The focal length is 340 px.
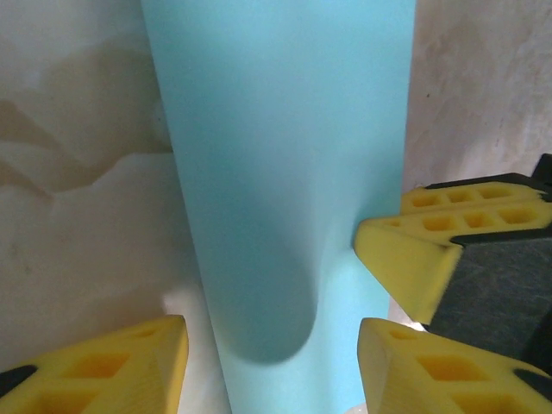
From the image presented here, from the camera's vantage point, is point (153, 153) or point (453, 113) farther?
point (453, 113)

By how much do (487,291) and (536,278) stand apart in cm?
1.3

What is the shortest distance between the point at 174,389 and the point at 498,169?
0.281 meters

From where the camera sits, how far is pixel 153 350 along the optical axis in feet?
0.233

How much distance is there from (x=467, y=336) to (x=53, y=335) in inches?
4.80

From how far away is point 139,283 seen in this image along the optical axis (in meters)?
0.089

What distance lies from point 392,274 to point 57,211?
0.332ft

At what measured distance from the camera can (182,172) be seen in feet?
0.293

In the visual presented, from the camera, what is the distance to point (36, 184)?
70 mm

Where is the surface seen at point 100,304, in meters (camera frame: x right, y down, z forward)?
(-0.042, 0.023, 0.084)

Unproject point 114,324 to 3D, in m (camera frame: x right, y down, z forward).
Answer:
(-0.040, 0.030, 0.087)

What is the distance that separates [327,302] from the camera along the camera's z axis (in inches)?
4.91

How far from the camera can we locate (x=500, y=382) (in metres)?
0.060

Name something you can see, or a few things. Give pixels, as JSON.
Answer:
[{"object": "sheet", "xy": [285, 155]}]

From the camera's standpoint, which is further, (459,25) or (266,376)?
(459,25)

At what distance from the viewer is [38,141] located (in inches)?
2.69

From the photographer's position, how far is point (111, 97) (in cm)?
7.5

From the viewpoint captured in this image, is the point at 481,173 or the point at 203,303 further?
the point at 481,173
